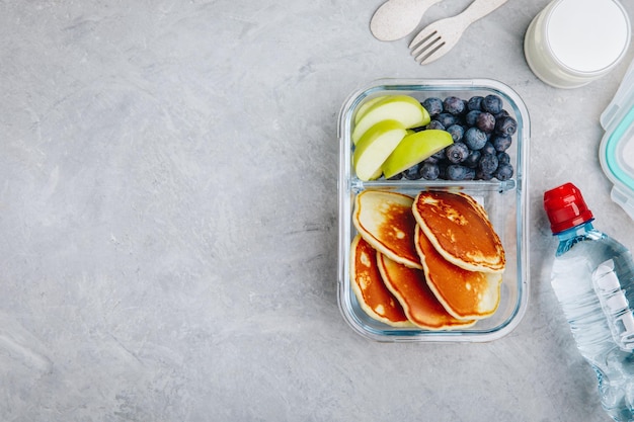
The camera sees the apple slice with peel at pixel <392, 112> at a depth of 727 millimetres.
The distance from the camera to the glass meal prep container at pixel <481, 190> is 762 millimetres.
Along the camera's viewing axis, the stack of pancakes at pixel <425, 259> is 708 millimetres out.
The red bottle cap at pixel <565, 207> lies at roughly 736 millimetres from the camera.
The estimated depth of the pile of blueberries at pixel <469, 140> from the camera is 722 millimetres.
From the viewpoint of this photo, the pancake at pixel <416, 297> is 723 millimetres away.
